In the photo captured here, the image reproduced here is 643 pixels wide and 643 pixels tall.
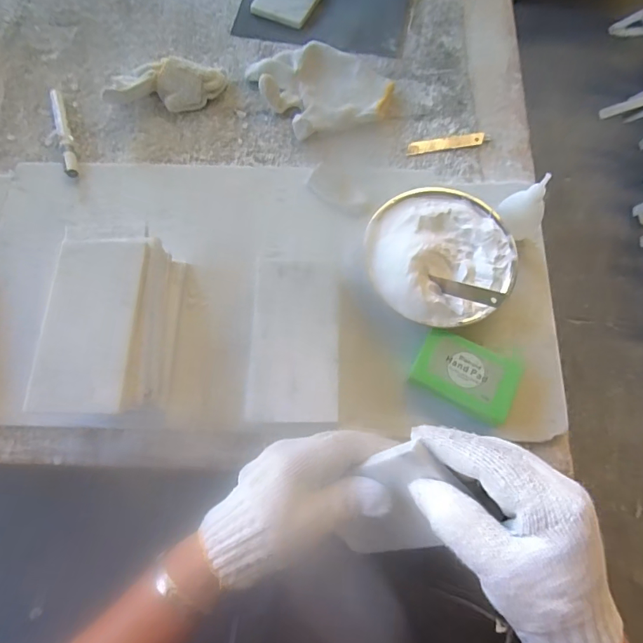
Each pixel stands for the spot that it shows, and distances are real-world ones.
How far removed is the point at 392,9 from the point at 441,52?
0.301 ft

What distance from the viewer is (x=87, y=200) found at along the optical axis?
0.508 metres

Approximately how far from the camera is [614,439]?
1.277m

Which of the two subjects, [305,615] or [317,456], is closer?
[317,456]

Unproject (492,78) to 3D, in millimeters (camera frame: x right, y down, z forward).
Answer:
(222, -316, 570)

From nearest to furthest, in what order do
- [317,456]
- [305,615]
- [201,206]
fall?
[317,456] < [305,615] < [201,206]

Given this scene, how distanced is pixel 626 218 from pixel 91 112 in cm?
150.0

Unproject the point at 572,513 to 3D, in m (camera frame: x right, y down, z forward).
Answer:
(0.130, 0.099, 0.227)

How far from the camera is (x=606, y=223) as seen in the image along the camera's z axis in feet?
4.583

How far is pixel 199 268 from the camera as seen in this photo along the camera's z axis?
1.556ft

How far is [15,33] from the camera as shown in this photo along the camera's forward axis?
1.960 ft

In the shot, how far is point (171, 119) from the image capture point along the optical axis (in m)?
0.549

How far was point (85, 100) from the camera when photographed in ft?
1.848

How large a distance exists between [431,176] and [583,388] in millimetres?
1102

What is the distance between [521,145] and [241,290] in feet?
1.259

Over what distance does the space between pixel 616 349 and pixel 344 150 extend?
1.224 metres

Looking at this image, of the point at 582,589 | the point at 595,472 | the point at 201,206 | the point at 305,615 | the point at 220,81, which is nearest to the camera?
the point at 582,589

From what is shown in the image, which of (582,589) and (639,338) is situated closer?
(582,589)

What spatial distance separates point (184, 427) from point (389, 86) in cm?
46.6

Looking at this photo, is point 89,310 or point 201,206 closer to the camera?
point 89,310

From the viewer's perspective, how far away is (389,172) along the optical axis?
1.698 feet

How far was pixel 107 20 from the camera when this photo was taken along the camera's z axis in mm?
603

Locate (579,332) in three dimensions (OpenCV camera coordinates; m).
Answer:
(0.790, 0.034, 1.342)
